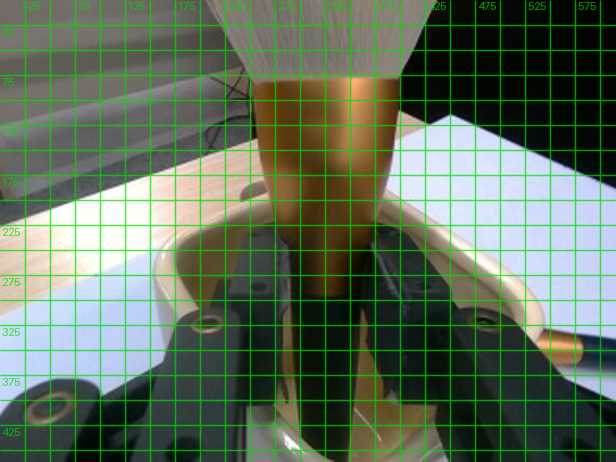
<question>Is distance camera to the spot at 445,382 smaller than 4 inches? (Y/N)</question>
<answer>Y.</answer>
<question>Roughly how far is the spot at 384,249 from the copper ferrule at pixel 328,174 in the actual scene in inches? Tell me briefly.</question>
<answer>About 0.9 inches, straight-line.</answer>
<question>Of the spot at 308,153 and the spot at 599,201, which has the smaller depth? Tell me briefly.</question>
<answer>The spot at 308,153 is in front.</answer>
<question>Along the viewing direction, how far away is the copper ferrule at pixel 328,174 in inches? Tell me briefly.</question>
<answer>3.0 inches, roughly.</answer>
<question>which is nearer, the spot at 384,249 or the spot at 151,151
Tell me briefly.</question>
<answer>Should be the spot at 384,249.</answer>
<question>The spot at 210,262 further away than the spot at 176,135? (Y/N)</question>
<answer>N.</answer>
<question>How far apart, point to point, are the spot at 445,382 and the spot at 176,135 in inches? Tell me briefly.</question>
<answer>Around 68.7 inches.</answer>
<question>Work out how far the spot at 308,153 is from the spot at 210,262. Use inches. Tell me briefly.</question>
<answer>About 1.7 inches apart.</answer>
